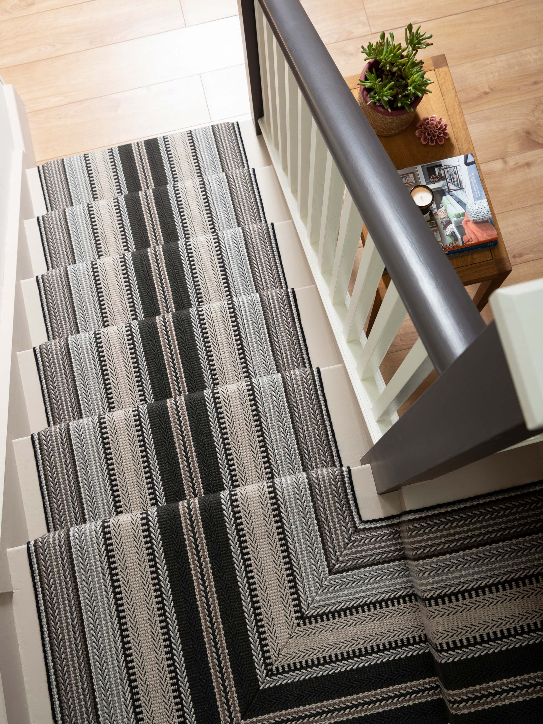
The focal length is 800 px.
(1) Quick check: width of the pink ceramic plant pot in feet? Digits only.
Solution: 0.6
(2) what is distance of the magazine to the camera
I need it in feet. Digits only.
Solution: 6.5
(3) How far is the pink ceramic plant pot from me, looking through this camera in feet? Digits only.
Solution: 6.5
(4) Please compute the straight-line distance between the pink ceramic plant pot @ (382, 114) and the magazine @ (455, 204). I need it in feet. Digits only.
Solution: 0.9
